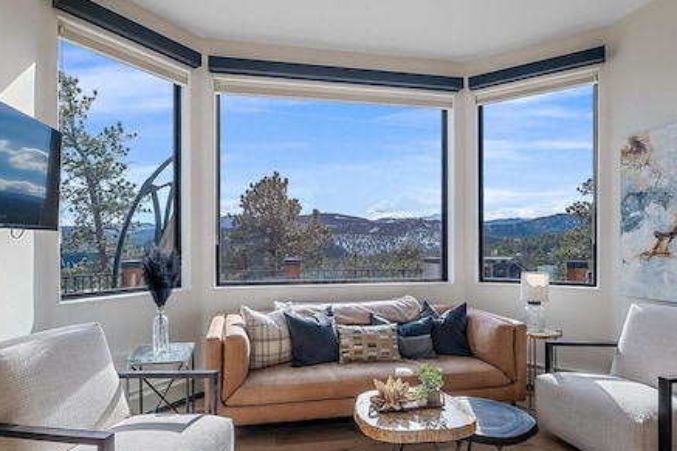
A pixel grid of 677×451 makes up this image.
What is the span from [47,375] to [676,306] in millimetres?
3910

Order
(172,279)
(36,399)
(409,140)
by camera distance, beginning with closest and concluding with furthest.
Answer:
(36,399), (172,279), (409,140)

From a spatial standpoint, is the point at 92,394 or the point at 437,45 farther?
the point at 437,45

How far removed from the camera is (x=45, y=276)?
8.86ft

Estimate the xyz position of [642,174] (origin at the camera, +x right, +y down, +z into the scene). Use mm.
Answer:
(2319, -380, 3461)

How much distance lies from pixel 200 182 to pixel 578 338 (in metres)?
3.58

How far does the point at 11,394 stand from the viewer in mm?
1680

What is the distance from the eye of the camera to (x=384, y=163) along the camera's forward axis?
451cm

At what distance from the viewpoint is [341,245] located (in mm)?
4318

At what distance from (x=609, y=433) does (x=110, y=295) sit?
3.35 metres

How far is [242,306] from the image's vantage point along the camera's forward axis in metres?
3.86

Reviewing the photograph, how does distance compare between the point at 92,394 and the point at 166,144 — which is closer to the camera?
the point at 92,394

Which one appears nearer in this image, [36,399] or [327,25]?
[36,399]

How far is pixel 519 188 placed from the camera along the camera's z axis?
171 inches

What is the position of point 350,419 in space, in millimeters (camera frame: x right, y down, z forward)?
(91, 1481, 3264)

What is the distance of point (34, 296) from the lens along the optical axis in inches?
103

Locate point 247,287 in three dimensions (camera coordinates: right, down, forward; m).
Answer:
(-0.82, 0.56, 3.90)

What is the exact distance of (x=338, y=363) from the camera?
10.7 ft

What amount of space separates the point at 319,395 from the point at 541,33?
3.51 m

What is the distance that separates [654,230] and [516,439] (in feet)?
7.10

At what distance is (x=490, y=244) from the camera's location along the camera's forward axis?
174 inches

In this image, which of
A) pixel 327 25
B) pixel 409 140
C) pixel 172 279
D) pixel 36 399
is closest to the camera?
pixel 36 399

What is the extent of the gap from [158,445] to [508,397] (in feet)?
8.35
